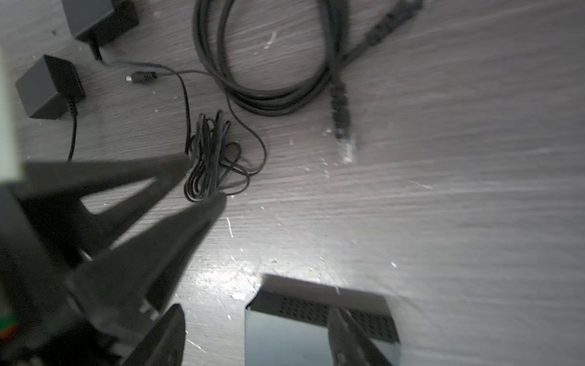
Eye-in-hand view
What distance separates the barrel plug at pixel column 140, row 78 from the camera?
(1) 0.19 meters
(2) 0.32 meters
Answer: (1) 0.19 meters
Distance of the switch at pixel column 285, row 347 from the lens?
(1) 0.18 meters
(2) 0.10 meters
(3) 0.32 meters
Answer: (1) 0.18 meters
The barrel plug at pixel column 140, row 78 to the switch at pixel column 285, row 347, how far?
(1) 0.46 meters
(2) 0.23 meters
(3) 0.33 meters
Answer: (2) 0.23 meters
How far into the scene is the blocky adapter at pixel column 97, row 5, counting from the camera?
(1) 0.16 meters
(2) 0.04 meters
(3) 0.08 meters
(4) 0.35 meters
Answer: (1) 0.16 meters
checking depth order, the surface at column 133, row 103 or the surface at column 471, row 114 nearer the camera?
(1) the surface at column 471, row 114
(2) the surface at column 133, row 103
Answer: (1) the surface at column 471, row 114
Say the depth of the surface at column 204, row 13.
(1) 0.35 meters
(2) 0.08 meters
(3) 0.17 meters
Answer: (3) 0.17 meters
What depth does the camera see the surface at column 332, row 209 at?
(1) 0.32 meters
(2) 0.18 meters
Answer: (2) 0.18 meters
